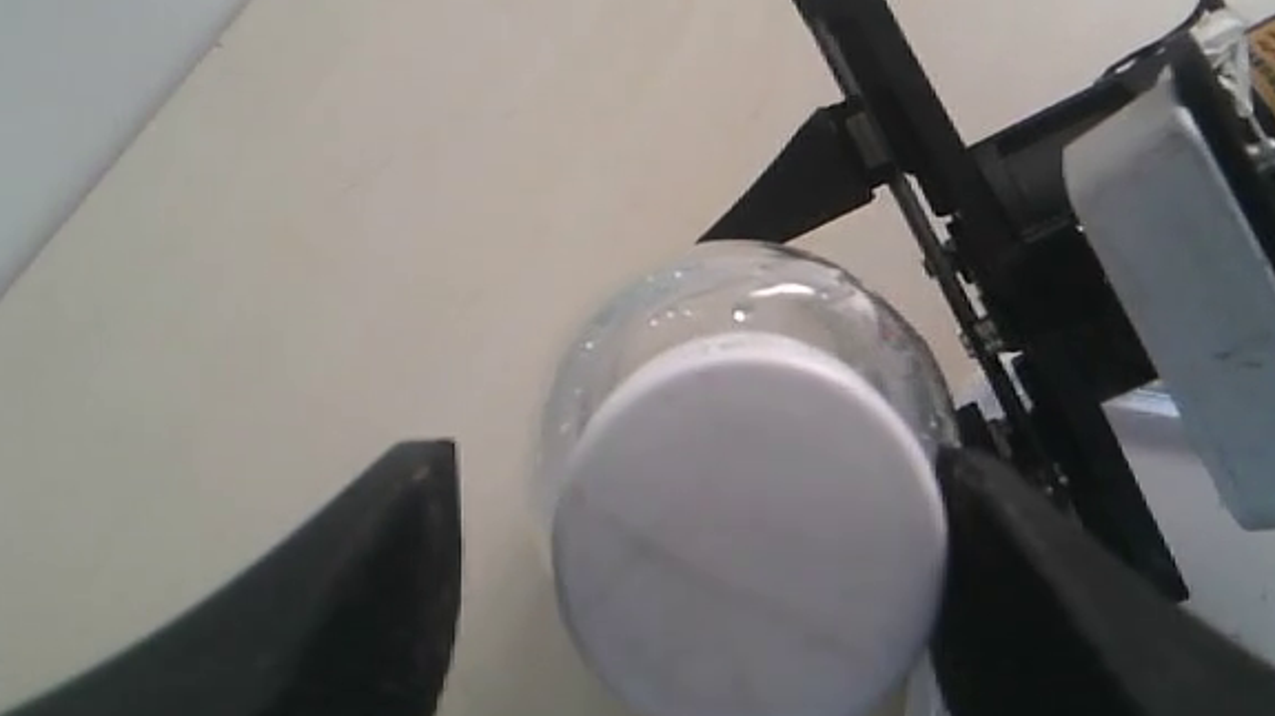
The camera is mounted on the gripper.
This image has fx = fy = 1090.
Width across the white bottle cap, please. approximately 36 millimetres
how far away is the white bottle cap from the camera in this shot approximately 97 millimetres
